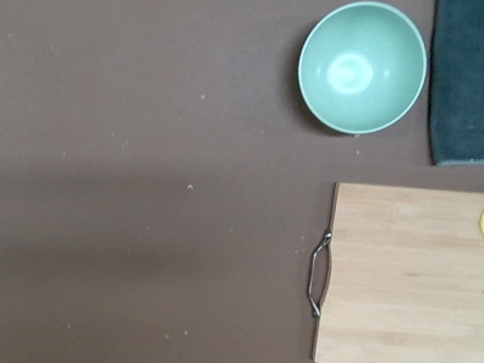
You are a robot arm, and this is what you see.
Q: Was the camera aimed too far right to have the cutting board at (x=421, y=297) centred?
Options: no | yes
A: no
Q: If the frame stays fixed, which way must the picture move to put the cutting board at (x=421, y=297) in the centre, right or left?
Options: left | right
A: left
